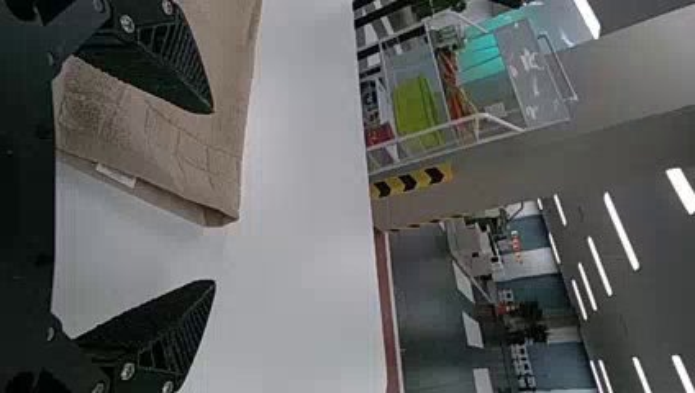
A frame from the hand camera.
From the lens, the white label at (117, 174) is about 24 cm away.
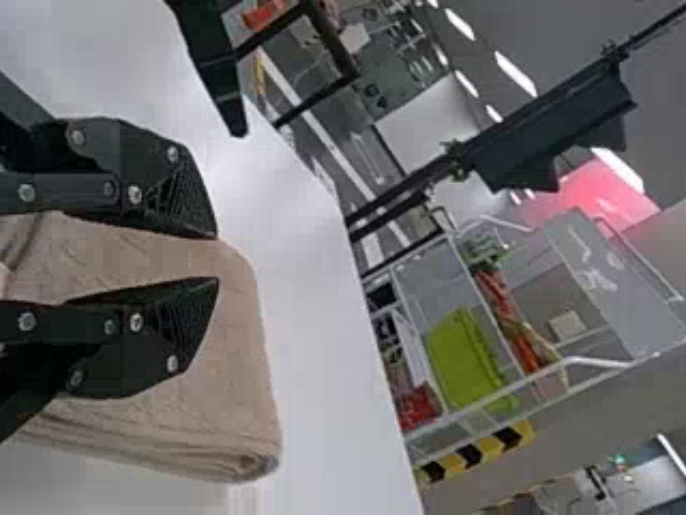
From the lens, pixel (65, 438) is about 22 cm away.
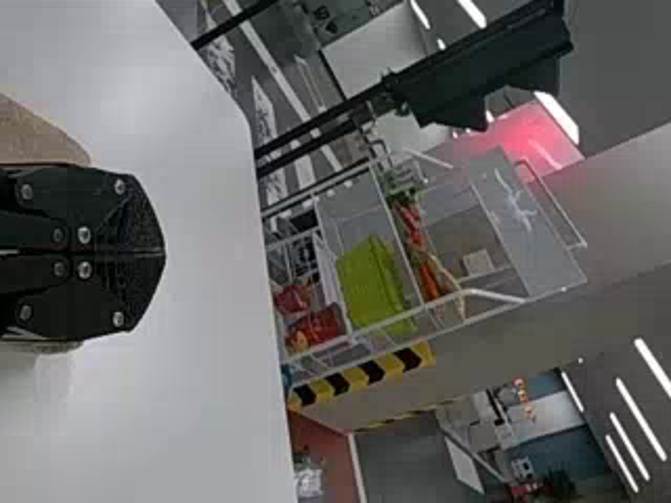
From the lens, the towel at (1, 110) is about 28 cm away.
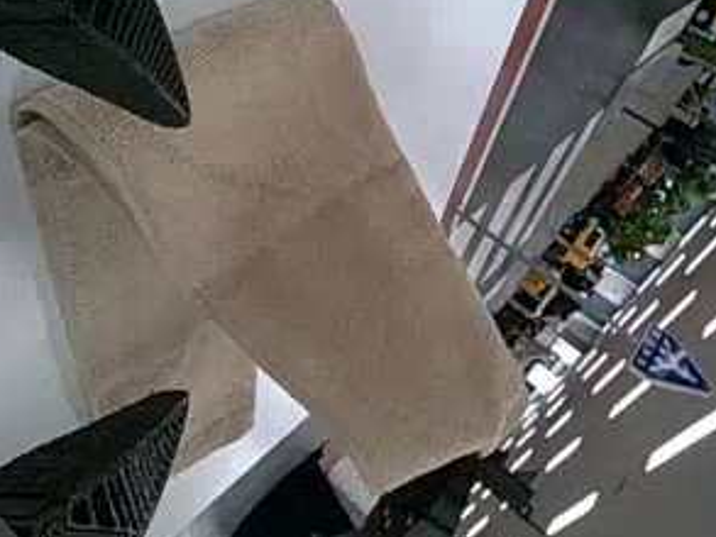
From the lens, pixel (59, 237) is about 29 cm away.
